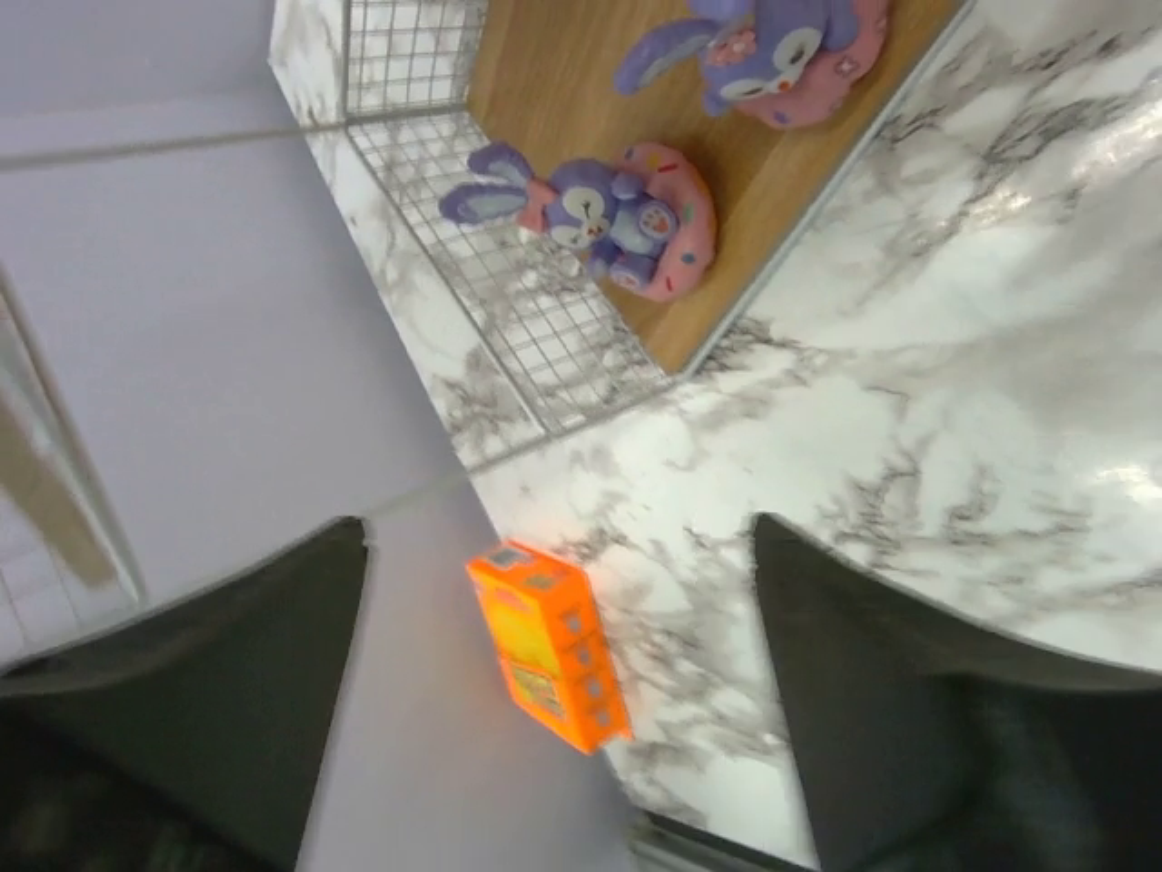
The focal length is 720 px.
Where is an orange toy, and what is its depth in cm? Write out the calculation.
Position in the image: (534, 598)
Edge pixels: (517, 544), (589, 753)
Size in pixels = sqrt((589 - 517)^2 + (753 - 544)^2) = 221 px
Real size: about 16.2 cm
Depth = focal length * real size / size in pixels = 720 * 16.2 / 221 = 52.8 cm
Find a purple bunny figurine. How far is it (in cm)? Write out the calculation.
Position in the image: (590, 208)
Edge pixels: (469, 167), (662, 245)
Size in pixels = sqrt((662 - 469)^2 + (245 - 167)^2) = 208 px
Real size: about 7.7 cm
Depth = focal length * real size / size in pixels = 720 * 7.7 / 208 = 26.7 cm
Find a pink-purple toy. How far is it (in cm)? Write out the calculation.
Position in the image: (640, 213)
Edge pixels: (468, 157), (712, 241)
Size in pixels = sqrt((712 - 468)^2 + (241 - 157)^2) = 258 px
Real size: about 9.4 cm
Depth = focal length * real size / size in pixels = 720 * 9.4 / 258 = 26.2 cm
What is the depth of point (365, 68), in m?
0.475
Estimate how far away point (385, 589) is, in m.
0.573
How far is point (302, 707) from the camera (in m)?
0.114
